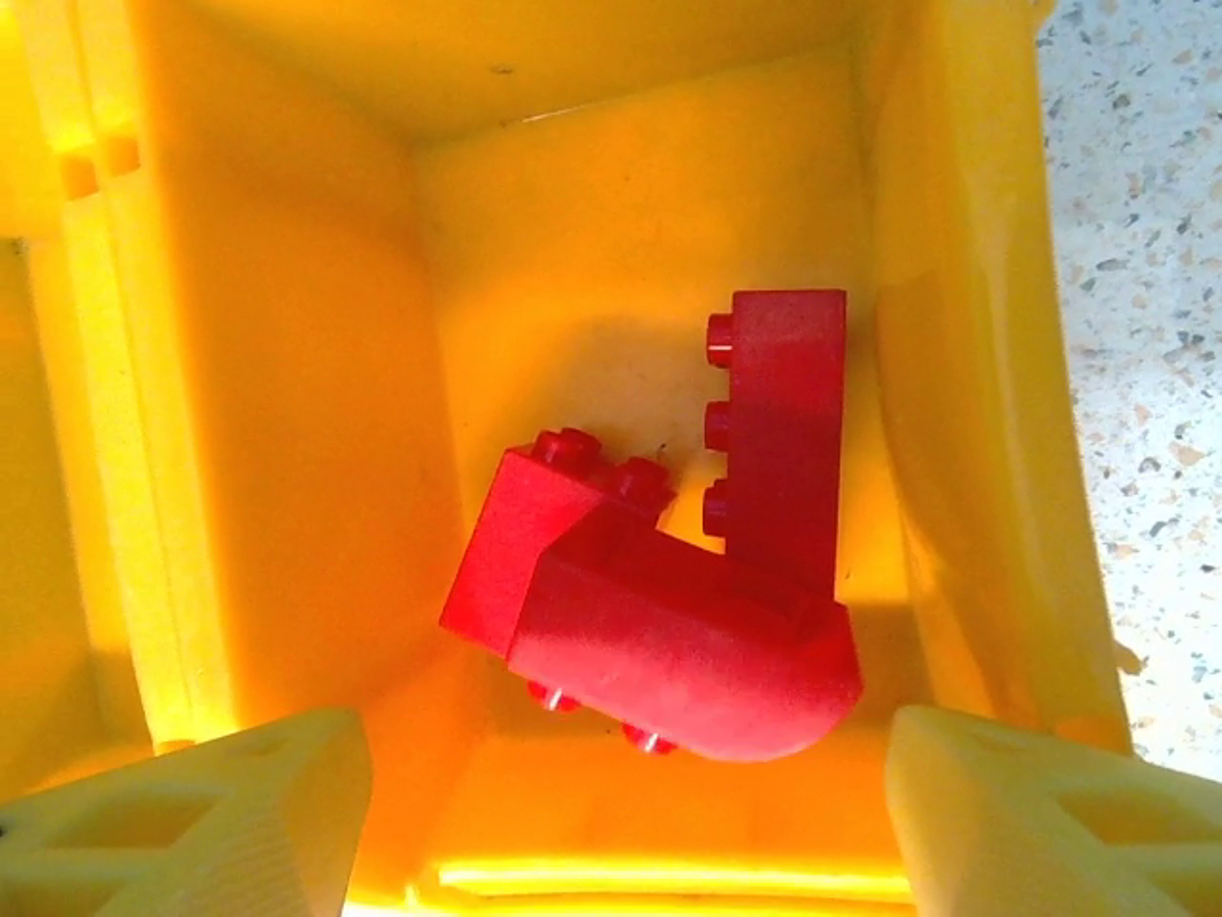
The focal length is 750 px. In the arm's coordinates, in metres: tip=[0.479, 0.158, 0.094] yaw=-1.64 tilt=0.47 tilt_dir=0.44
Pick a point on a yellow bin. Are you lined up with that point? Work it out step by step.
Yellow bin: at (329, 249)
Spot straight below the gripper: (643, 712)
Error right in the image ≈ -0.064 m
Error up in the image ≈ 0.073 m
Image right, in the arm's axes = (cos(yaw), sin(yaw)) = (cos(-1.64), sin(-1.64)) = (-0.069, -0.998)
Image up, in the arm's axes = (-sin(yaw), cos(yaw)) = (0.998, -0.069)
Move = error right * image right + error up * image up = -0.064 * (-0.069, -0.998) + 0.073 * (0.998, -0.069) = (0.077, 0.059) m
Goal = tip + move = (0.479, 0.158) + (0.077, 0.059) = (0.556, 0.217) m
Distance to move = sqrt(0.077^2 + 0.059^2) = 0.097 m
Lined up (within 0.02 m)? 0.097 >= 0.02, so no
